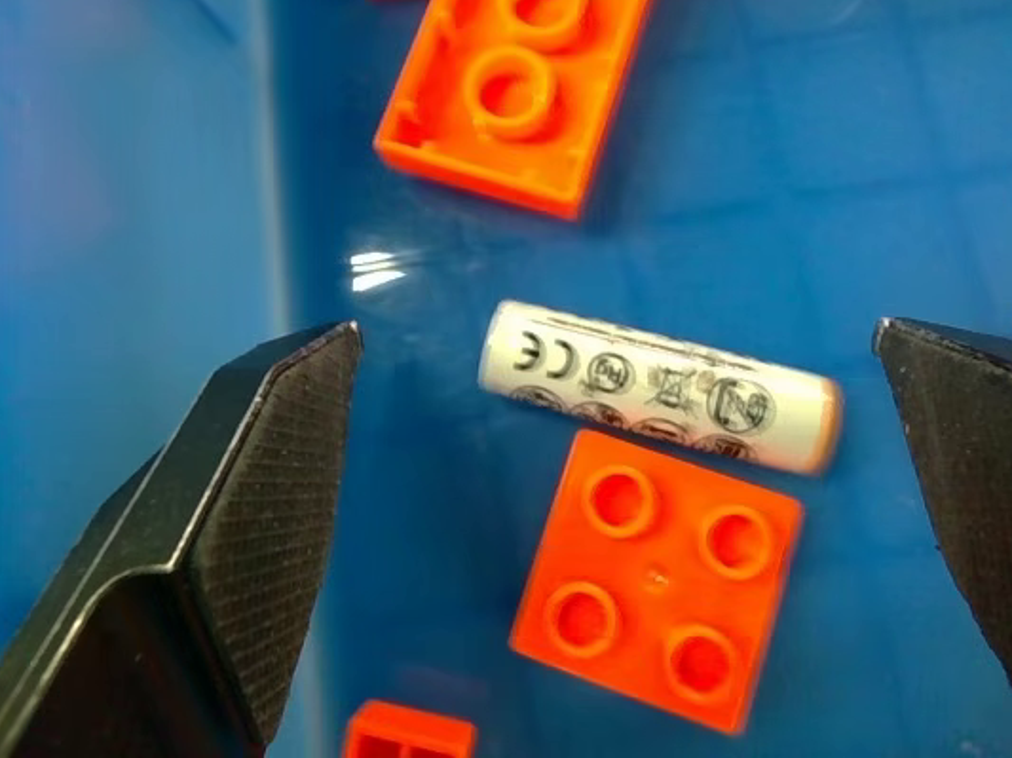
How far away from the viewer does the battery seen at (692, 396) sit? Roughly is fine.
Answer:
11 cm
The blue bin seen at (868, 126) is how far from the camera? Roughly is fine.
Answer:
12 cm
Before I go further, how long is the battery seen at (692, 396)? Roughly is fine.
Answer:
5 cm
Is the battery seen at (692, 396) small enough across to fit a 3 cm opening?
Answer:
yes
